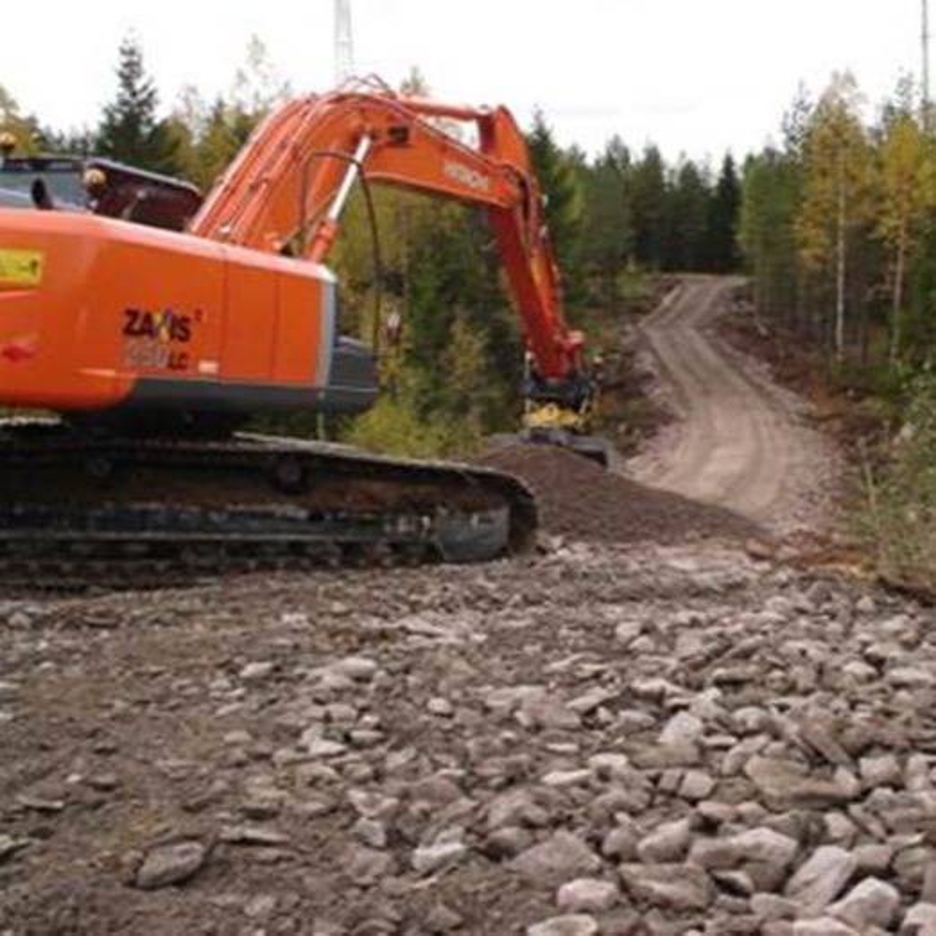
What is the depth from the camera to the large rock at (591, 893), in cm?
355.9
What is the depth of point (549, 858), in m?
3.746
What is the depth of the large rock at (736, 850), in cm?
373.2
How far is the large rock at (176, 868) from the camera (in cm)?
378.5
